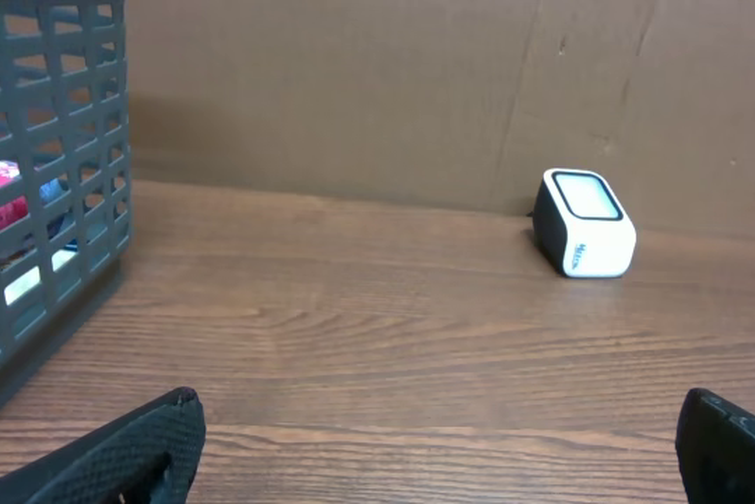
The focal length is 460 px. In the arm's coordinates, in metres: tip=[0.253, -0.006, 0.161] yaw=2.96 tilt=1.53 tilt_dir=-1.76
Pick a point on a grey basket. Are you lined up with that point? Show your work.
Grey basket: at (56, 123)
Where the gripper would land, going straight down: below the picture
Gap right in the picture ~ -0.231 m
Gap up in the picture ~ 0.217 m
Picture right, in the arm's axes = (cos(yaw), sin(yaw)) = (cos(2.96), sin(2.96)) = (-0.984, 0.181)
Picture up, in the arm's axes = (-sin(yaw), cos(yaw)) = (-0.181, -0.984)
Move = gap right * picture right + gap up * picture up = -0.231 * (-0.984, 0.181) + 0.217 * (-0.181, -0.984) = (0.188, -0.255) m
Goal = tip + move = (0.253, -0.006) + (0.188, -0.255) = (0.441, -0.261) m
Distance to move = sqrt(0.188**2 + (-0.255)**2) = 0.317 m
Lined up (within 0.02 m)? 0.317 >= 0.02, so no
